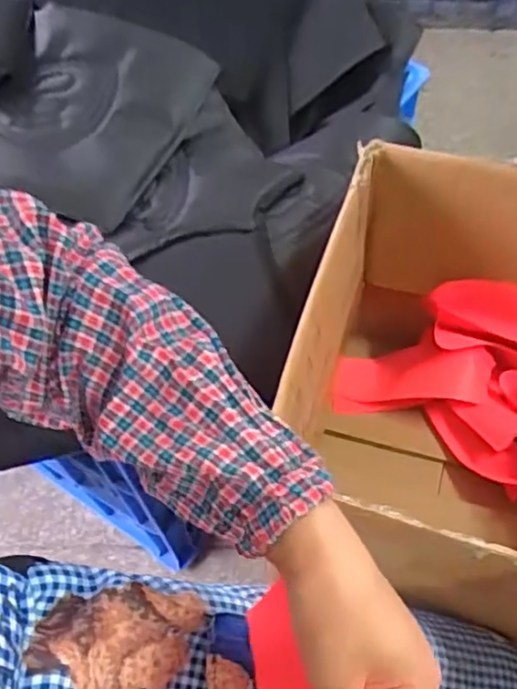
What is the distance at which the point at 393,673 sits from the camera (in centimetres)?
26.2

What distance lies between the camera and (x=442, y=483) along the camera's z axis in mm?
746

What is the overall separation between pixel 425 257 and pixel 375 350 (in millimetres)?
127

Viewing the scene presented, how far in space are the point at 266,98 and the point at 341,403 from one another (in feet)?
1.31

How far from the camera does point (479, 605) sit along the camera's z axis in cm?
48.7

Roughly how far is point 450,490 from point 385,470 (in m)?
0.08

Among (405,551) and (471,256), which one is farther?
(471,256)

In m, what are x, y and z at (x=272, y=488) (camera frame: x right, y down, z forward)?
(0.007, 0.072, 0.303)

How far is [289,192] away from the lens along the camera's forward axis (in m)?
0.76

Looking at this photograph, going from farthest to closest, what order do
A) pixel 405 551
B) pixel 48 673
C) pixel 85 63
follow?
pixel 85 63 > pixel 405 551 > pixel 48 673

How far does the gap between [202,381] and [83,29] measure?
2.550 feet

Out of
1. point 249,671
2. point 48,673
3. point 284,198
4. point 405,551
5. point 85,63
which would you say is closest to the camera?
point 48,673

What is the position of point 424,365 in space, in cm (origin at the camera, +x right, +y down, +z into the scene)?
(20.5, 3.2, 78.6)

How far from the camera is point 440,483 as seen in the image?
2.448 feet

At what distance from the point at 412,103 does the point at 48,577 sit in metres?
0.78

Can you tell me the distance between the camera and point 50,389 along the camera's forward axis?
36.0 cm

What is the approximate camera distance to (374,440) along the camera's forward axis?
78.5 cm

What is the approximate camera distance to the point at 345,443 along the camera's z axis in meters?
0.79

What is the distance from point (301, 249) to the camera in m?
0.70

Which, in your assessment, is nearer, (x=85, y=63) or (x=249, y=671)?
(x=249, y=671)

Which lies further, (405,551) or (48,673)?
(405,551)

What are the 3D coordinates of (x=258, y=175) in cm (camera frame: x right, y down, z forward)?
(0.5, -17.5, 80.6)
